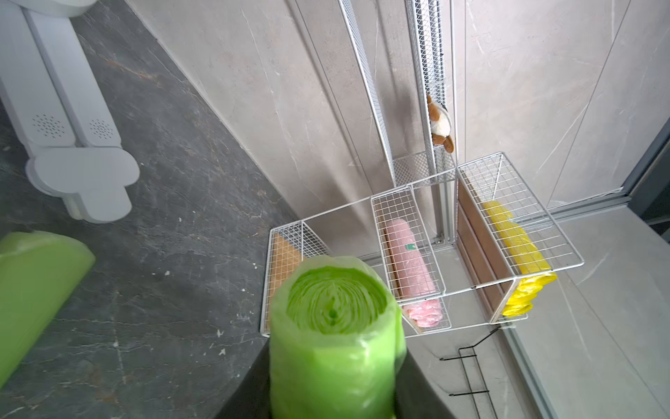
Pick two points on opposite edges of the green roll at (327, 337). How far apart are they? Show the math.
True span: about 4.0 cm
Edges: (270, 337), (403, 337)
Apparent span = 403 - 270 = 133 px
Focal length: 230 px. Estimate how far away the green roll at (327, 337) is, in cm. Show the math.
Distance from the camera = focal length * true span / apparent span = 230 * 4.0 / 133 = 6.9 cm
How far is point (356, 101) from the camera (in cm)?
49.2
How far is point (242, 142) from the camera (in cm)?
54.2
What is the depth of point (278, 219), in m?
0.582
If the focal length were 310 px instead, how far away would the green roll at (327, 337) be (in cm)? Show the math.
Distance from the camera = focal length * true span / apparent span = 310 * 4.0 / 133 = 9.3 cm
